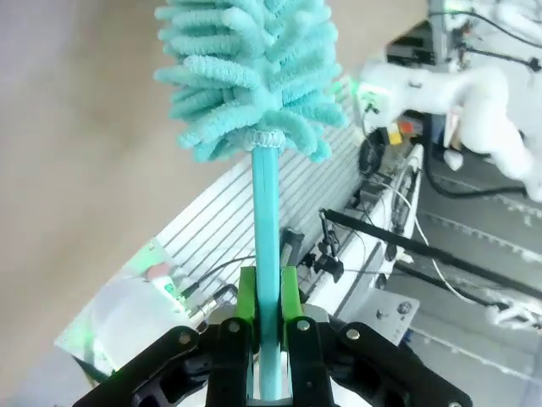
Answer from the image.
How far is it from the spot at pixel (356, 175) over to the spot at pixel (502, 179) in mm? approximately 3163 mm
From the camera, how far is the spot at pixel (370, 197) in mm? approximately 951 mm
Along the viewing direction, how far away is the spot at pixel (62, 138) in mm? approximately 193 mm
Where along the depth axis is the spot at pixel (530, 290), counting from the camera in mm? approximately 387 mm
